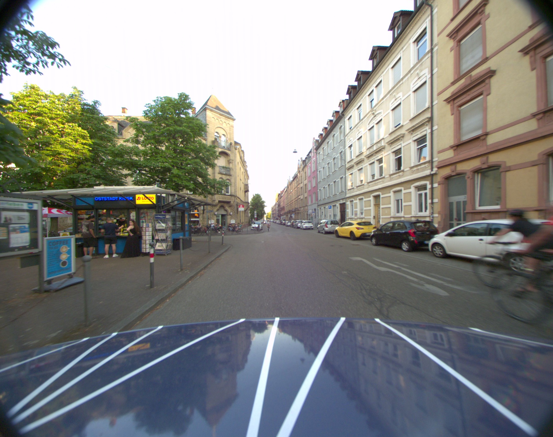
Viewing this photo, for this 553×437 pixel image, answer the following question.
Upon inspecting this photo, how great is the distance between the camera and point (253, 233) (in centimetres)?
2486

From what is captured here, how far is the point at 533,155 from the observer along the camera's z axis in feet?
25.7

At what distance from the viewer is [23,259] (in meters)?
3.84

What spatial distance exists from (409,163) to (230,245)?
14.5 m

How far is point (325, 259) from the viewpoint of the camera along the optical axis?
26.4 ft

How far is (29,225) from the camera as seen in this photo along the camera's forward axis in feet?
12.8

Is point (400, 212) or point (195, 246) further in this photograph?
point (400, 212)

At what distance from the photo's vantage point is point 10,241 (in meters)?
3.63

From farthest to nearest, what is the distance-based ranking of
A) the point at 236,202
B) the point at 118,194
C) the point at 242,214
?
the point at 242,214 > the point at 236,202 > the point at 118,194

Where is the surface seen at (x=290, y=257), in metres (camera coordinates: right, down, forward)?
(0.58, 1.61, 8.61)

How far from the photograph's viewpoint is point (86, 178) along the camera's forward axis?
1214cm

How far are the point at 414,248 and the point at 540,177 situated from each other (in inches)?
207

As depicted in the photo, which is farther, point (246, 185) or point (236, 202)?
point (246, 185)

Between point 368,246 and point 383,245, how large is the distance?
1.18m

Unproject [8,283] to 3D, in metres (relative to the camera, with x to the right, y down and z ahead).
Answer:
(-7.49, 1.74, 5.41)

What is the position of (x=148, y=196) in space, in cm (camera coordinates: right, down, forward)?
(-490, -93, 737)

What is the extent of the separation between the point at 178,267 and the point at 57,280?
9.50 feet

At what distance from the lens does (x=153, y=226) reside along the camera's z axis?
8198 millimetres

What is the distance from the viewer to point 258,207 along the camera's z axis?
68078mm

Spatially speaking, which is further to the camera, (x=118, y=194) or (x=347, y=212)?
(x=347, y=212)

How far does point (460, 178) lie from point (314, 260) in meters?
10.2

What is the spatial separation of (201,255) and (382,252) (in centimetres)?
893

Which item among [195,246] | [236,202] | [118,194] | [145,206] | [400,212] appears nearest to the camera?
[118,194]
